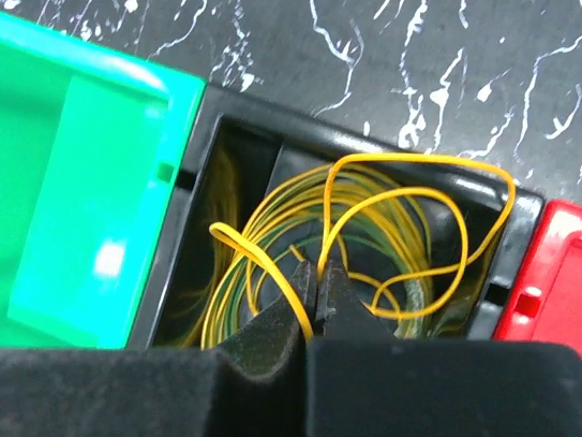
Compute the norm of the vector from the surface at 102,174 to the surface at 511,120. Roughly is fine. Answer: roughly 21 cm
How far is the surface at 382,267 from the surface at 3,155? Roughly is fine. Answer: roughly 19 cm
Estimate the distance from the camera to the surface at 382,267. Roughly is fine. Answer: roughly 22 cm
